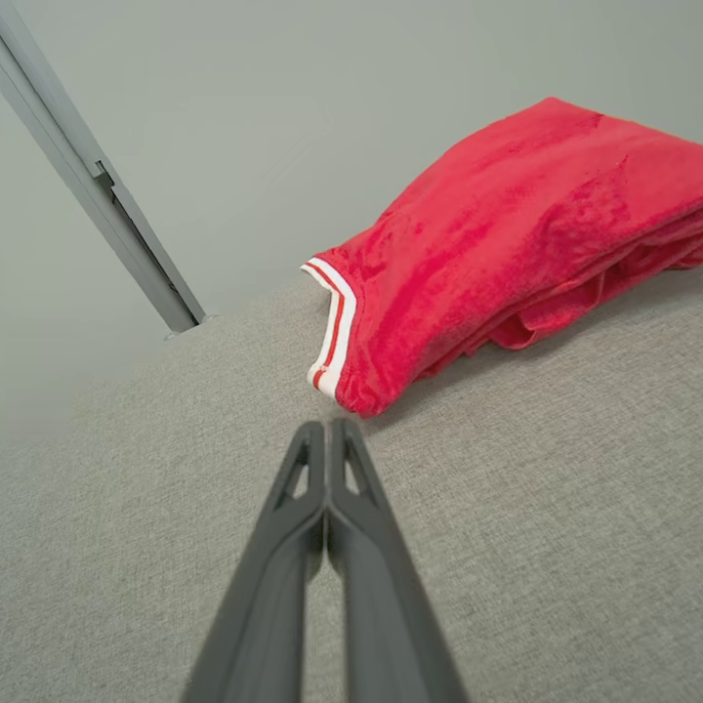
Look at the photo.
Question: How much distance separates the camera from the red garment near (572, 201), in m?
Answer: It's roughly 0.219 m from the lens.

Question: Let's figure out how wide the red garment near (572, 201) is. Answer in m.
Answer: I'd estimate 0.196 m.

